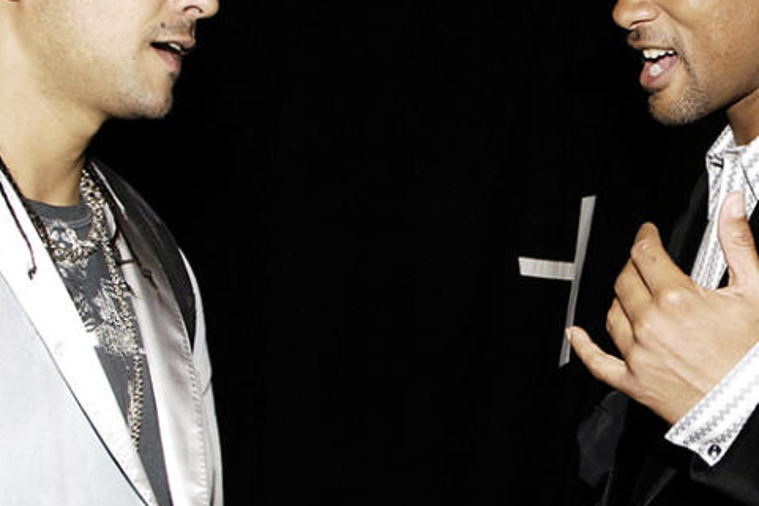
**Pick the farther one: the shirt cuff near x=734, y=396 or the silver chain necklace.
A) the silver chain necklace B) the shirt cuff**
A) the silver chain necklace

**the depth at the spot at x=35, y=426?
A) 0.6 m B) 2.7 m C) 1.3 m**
C) 1.3 m

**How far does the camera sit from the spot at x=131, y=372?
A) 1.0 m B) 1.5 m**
B) 1.5 m

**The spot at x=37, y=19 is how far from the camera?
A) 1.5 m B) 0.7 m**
A) 1.5 m

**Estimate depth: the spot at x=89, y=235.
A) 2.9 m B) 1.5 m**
B) 1.5 m

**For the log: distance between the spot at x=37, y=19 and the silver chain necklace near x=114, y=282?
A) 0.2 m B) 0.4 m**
A) 0.2 m

